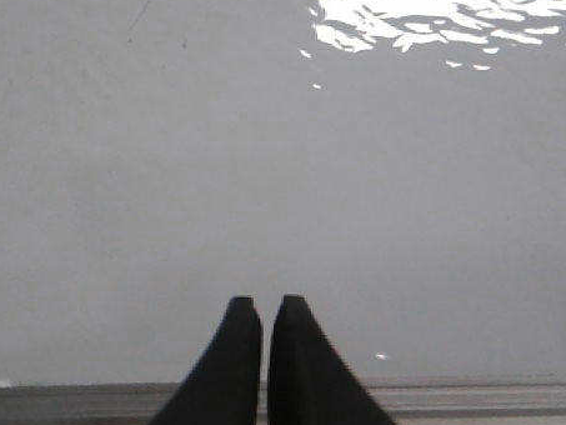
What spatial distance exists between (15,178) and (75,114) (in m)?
0.031

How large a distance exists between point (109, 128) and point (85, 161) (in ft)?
0.048

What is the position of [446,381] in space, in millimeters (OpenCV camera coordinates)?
(52, 54, 203)

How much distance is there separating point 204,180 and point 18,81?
0.078 meters

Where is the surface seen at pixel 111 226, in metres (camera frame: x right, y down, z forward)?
(-0.060, 0.005, 0.214)

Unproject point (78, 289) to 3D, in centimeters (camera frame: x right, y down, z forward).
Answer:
(-7.0, 2.6, 21.3)

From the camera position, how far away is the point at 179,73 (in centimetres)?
21.7

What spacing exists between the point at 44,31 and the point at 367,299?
150 millimetres

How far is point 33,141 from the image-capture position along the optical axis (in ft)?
0.715

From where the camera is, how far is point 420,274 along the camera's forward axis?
20.7 centimetres

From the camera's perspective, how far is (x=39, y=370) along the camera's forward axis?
0.210 m

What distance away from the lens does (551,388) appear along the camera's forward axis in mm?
202

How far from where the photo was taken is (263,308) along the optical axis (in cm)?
10.7

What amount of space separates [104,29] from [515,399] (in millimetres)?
187

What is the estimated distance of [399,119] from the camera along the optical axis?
212 mm

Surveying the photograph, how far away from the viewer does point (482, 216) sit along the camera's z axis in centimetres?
20.8

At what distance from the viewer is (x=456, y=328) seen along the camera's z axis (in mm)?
205

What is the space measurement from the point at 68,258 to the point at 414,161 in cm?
12.4
